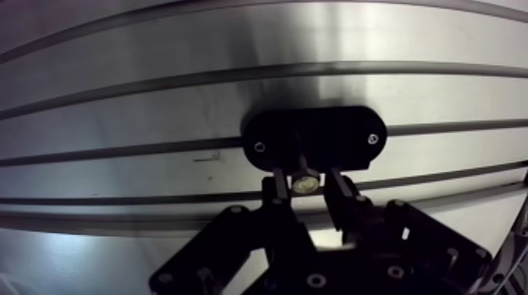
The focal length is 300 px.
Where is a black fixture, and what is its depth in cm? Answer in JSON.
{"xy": [346, 135], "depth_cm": 20.0}
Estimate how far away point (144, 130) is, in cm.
21.4
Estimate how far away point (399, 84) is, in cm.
19.4
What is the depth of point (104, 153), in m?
0.23
